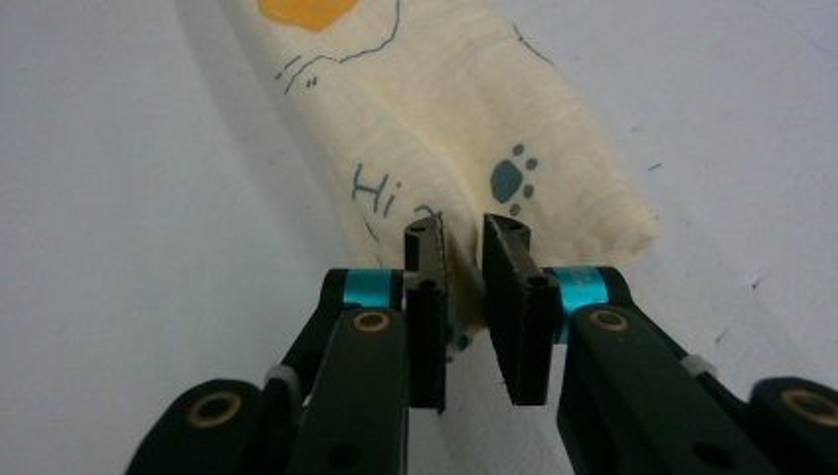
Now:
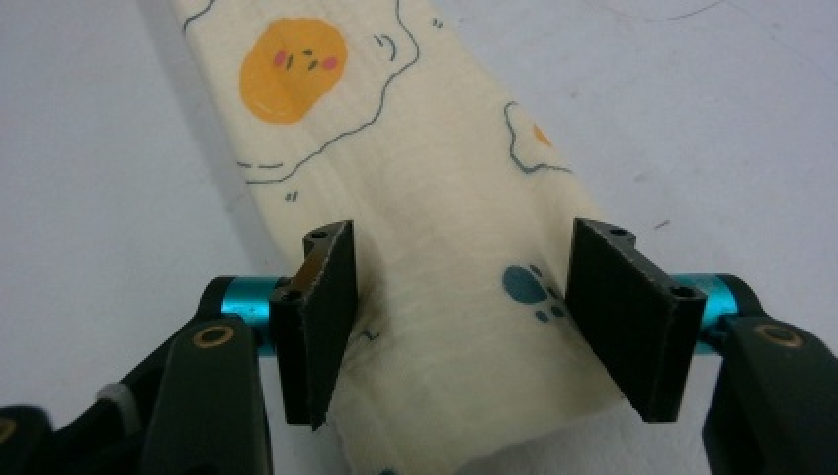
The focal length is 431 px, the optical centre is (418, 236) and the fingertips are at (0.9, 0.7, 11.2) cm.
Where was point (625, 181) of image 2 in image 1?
[622, 131]
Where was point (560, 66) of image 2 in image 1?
[564, 32]
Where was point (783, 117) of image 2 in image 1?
[764, 74]
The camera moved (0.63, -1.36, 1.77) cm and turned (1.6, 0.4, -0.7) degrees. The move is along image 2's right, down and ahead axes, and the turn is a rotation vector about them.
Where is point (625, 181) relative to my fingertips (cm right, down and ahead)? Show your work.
Match in image 1: (622, 131)
Lens distortion: small
With the camera's turn undone = (622, 131) rotated by (-1.6, -0.4, 0.7) degrees = (618, 146)
Disparity in y = 146 - 181 = -35 px
Pixels from centre = 146 - 236 = -90 px
Depth = (focal length · move down - pixels from centre · move ahead) / disparity = (431 · (-1.36) - (-90) · 1.77) / (-35) = (-586.16 - (-159.3)) / (-35) = -426.86 / (-35) = 12.2 cm
Right of the camera = (x - centre x) · depth / focal length = (625 - 418) · 12.2 / 431 = 5.9 cm
Down from the camera = (y - centre y) · depth / focal length = (181 - 236) · 12.2 / 431 = -1.6 cm
From the fingertips = (right, down, depth) - fingertips = (5.9, -1.6, 12.2) - (0.9, 0.7, 11.2) = (5.0, -2.3, 1.0) cm
Would the fingertips close on that exact spot? no
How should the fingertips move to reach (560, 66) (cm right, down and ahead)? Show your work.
Match in image 1: (564, 32)
Lens distortion: small
With the camera's turn undone = (564, 32) rotated by (-1.6, -0.4, 0.7) degrees = (561, 49)
Disparity in y = 49 - 66 = -17 px
Pixels from centre = 49 - 236 = -187 px
Depth = (focal length · move down - pixels from centre · move ahead) / disparity = (431 · (-1.36) - (-187) · 1.77) / (-17) = (-586.16 - (-330.99)) / (-17) = -255.17 / (-17) = 15.0 cm
Right of the camera = (x - centre x) · depth / focal length = (560 - 418) · 15.0 / 431 = 4.9 cm
Down from the camera = (y - centre y) · depth / focal length = (66 - 236) · 15.0 / 431 = -5.9 cm
From the fingertips = (right, down, depth) - fingertips = (4.9, -5.9, 15.0) - (0.9, 0.7, 11.2) = (4.0, -6.6, 3.8) cm
Would the fingertips close on that exact spot? no
